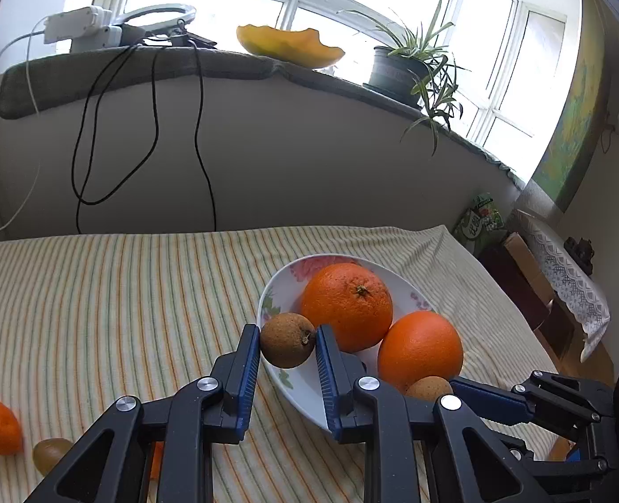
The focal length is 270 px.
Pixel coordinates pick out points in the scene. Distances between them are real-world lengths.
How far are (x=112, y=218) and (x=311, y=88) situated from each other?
0.368 metres

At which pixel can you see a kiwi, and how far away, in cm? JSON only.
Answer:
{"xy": [287, 340], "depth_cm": 10.9}

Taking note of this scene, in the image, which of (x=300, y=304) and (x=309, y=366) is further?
(x=300, y=304)

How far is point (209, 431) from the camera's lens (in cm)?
6.1

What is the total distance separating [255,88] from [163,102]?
0.130m

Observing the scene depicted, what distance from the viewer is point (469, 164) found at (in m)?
0.644

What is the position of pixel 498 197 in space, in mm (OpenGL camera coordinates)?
(724, 211, -842)

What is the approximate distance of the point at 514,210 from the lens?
95.8 centimetres

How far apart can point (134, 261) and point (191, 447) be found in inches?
8.69

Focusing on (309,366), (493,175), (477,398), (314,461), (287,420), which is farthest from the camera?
(493,175)

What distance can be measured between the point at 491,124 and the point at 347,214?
6.135 ft

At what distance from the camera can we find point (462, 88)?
4.458 feet

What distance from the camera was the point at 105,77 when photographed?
0.718 feet

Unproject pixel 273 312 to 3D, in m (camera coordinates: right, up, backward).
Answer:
(-0.026, -0.045, -0.197)

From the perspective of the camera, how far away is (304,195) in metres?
0.499

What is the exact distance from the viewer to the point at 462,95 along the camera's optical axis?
1404 mm

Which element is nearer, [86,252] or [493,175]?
[86,252]

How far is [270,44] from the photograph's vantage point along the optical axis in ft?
1.060
